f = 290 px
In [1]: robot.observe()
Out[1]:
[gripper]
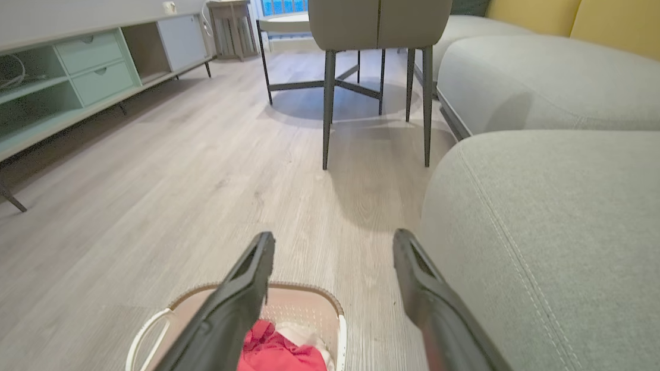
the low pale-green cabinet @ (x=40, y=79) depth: 131 cm.
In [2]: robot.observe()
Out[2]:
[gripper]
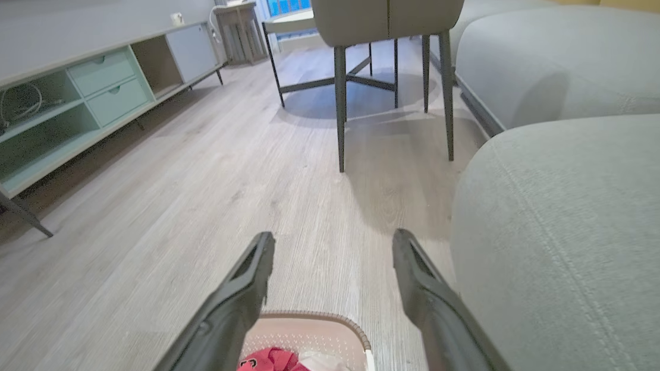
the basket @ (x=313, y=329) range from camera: 48 cm.
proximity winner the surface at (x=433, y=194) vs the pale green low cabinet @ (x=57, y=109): The surface at (x=433, y=194).
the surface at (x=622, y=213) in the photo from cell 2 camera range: 26 cm.
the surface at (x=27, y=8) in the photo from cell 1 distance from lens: 141 cm.
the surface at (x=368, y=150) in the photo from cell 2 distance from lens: 119 cm.
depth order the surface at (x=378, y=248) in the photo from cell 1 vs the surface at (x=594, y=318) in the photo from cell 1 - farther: The surface at (x=378, y=248) in the photo from cell 1.
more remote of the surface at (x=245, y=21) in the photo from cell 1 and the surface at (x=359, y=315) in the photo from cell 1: The surface at (x=245, y=21) in the photo from cell 1.
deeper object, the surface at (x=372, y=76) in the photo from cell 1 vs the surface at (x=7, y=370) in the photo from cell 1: The surface at (x=372, y=76) in the photo from cell 1.
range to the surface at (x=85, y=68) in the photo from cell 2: 138 cm.
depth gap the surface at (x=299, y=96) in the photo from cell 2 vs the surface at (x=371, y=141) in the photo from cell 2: 71 cm.
